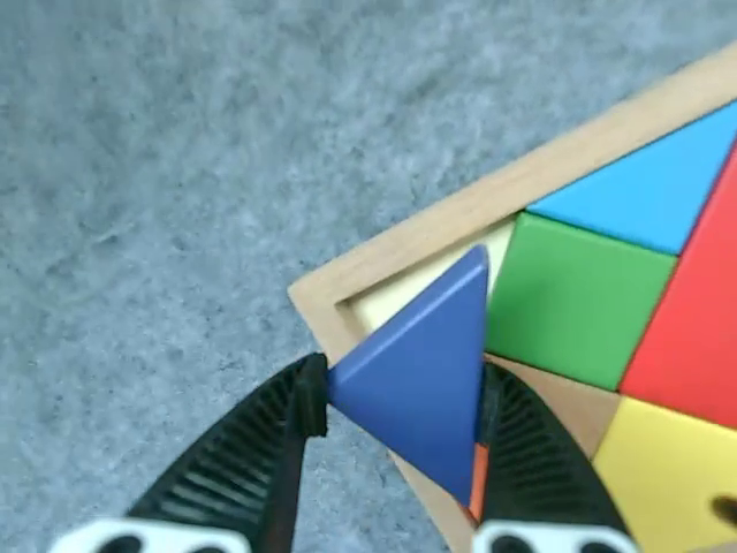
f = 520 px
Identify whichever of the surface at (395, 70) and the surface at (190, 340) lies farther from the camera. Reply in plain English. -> That would be the surface at (190, 340).
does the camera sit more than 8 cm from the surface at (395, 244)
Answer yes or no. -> yes
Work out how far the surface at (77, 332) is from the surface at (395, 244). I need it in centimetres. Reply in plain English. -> Roughly 11.1 cm.
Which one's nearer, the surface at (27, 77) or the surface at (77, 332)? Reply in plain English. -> That would be the surface at (27, 77).
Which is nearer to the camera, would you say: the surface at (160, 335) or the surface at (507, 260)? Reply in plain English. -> The surface at (507, 260).
